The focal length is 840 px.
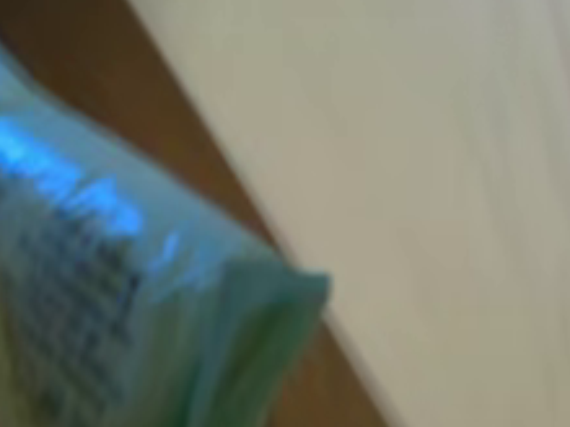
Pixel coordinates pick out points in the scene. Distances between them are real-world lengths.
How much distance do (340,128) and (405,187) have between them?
41 mm

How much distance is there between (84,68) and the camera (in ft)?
1.07

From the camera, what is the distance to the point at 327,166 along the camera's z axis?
1.280 ft

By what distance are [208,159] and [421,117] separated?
0.10 metres

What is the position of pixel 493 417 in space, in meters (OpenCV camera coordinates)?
(0.117, 0.119, 0.513)

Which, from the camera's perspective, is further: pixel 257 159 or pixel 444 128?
pixel 257 159

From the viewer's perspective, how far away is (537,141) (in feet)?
1.10

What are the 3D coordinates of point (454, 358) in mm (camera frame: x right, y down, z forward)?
(89, 79, 478)

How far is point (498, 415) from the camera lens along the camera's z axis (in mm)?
507

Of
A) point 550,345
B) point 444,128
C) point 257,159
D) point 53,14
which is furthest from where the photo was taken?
point 550,345

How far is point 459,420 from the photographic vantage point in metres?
0.53

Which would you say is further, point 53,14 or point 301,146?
point 301,146

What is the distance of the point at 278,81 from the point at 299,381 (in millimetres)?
184

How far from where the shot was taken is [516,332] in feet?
1.43

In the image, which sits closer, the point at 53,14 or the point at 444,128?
the point at 53,14

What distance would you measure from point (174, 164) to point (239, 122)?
0.04 meters

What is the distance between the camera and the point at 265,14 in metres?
0.33

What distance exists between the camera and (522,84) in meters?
0.32

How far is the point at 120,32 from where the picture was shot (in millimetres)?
342

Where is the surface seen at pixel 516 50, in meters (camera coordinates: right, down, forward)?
(0.075, -0.054, 0.307)

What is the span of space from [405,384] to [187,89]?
0.24 m

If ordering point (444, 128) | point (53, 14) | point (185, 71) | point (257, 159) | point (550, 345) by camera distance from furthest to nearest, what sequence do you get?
1. point (550, 345)
2. point (257, 159)
3. point (185, 71)
4. point (444, 128)
5. point (53, 14)

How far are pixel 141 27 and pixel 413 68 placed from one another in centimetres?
11.1
